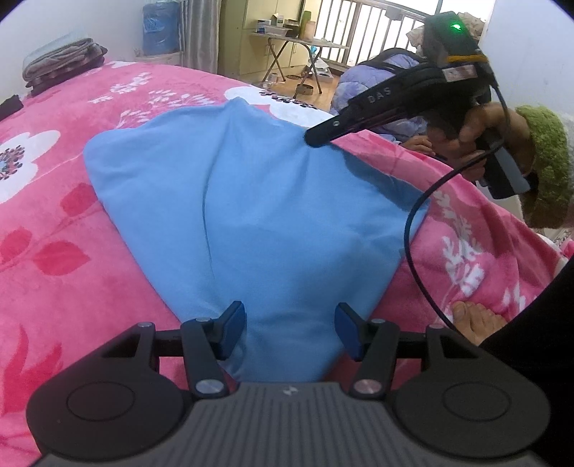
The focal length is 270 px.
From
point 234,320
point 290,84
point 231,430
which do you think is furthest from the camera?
point 290,84

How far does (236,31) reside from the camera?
1.429m

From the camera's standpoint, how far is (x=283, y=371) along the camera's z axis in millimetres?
137

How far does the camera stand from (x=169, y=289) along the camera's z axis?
0.154m

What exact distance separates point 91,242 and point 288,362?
6.80 inches

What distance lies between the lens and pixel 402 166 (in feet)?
1.016

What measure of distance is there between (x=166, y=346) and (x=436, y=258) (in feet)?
0.729

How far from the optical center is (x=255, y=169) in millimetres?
232

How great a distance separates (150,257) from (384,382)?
0.523 feet

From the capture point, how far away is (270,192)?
21.8cm

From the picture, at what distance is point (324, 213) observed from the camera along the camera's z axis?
0.704ft

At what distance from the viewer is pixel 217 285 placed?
163 millimetres

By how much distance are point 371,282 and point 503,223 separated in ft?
0.795

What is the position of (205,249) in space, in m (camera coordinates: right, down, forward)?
(-0.056, 0.002, 0.176)

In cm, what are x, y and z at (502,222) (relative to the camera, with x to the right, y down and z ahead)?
(28.1, -3.1, 26.5)

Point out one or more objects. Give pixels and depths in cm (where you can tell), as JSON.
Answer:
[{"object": "pink flowered blanket", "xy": [54, 252]}, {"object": "blue garment", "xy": [258, 201], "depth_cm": 21.0}, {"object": "green-cuffed sleeve", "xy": [545, 162]}]

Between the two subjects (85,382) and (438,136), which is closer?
(85,382)

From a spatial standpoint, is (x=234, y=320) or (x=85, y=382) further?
(x=234, y=320)
